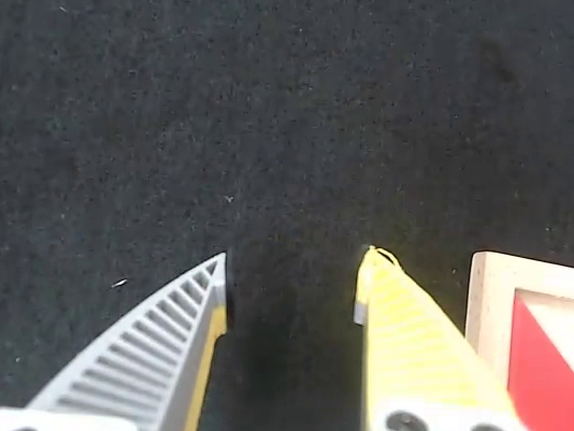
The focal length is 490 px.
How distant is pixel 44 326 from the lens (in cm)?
14.0

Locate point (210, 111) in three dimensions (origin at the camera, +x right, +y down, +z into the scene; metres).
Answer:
(-0.026, -0.035, 0.160)

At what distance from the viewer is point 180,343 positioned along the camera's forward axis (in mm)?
97

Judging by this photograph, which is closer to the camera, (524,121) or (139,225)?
(139,225)

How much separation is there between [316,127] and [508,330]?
0.088 metres

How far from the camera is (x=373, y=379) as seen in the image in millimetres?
94

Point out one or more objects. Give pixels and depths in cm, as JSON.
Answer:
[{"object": "desk", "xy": [247, 72], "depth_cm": 16.5}]

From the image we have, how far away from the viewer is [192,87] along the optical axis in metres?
0.161

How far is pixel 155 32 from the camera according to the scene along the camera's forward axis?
6.38 inches

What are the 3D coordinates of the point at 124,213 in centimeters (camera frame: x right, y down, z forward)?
(-5.1, -0.1, 15.0)

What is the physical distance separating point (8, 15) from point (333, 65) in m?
0.110

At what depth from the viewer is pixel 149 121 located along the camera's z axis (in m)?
0.156

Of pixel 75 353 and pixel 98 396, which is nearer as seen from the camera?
pixel 98 396

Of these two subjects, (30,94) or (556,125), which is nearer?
(30,94)

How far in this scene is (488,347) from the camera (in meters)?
0.156

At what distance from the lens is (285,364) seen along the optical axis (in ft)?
0.490

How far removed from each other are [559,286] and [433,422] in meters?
0.107
